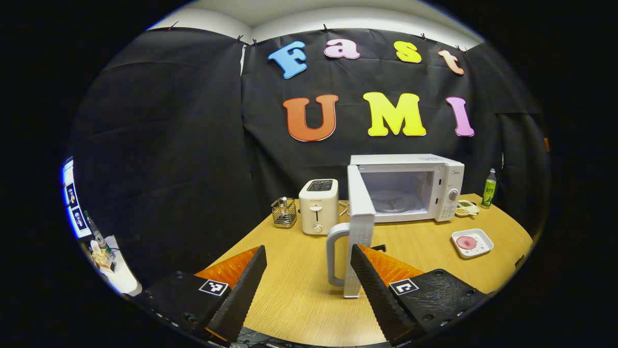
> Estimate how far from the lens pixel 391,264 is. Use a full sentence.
The z-distance from the camera to pixel 391,264 is 9.4 centimetres.
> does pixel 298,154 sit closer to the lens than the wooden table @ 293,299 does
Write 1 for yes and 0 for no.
0
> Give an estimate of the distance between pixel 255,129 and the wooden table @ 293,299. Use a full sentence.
The direct distance between pixel 255,129 and the wooden table @ 293,299 works out to 86.6 centimetres.
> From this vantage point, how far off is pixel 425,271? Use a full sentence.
Seen from the camera, pixel 425,271 lies at a depth of 24.1 centimetres.
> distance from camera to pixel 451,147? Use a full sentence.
The depth of pixel 451,147 is 65.3 centimetres.
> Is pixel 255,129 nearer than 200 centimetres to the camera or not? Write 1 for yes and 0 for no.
1
